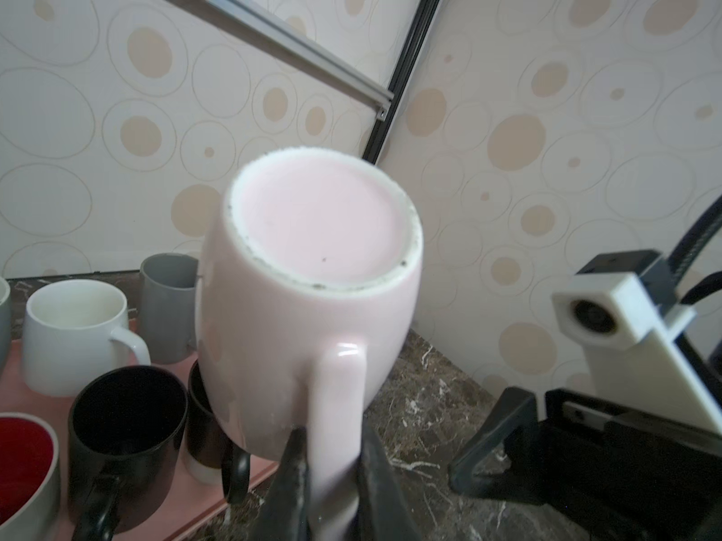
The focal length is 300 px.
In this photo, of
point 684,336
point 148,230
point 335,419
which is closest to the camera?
point 335,419

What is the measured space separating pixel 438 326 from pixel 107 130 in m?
0.75

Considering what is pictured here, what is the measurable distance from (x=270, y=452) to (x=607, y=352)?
179 millimetres

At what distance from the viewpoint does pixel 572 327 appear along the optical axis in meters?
0.18

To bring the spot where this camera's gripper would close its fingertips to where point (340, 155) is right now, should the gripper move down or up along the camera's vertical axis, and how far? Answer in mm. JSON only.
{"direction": "up", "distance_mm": 80}

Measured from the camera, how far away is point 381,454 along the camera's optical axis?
0.07 meters

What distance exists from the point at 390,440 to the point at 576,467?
0.28 metres

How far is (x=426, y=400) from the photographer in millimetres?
540

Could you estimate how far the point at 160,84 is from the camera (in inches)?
17.02

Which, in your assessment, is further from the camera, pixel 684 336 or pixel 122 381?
pixel 122 381

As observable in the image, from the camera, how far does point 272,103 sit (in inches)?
22.82

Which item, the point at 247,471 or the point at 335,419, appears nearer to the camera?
the point at 335,419

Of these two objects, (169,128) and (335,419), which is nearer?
(335,419)

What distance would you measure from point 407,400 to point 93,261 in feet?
1.89

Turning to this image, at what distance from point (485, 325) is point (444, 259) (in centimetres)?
16.8

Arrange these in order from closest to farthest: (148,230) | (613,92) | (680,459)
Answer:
(680,459) → (148,230) → (613,92)

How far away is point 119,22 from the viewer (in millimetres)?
367

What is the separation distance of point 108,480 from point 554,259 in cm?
72.1

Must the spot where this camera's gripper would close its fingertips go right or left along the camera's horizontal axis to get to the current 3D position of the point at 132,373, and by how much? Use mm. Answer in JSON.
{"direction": "left", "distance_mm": 190}

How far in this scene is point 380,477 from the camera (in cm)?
6.5

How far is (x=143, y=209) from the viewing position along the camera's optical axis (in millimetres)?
496

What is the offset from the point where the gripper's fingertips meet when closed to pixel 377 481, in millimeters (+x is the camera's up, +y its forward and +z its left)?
(10, -30, -13)

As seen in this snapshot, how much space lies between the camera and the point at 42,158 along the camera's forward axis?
0.37 metres

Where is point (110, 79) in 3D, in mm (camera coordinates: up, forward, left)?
(249, 387, 349)

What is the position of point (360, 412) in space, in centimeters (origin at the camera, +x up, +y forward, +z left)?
(-3.0, 6.8, 0.1)

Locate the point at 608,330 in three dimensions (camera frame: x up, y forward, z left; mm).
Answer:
(-28, 165, -123)

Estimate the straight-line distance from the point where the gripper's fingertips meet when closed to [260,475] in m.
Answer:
0.29
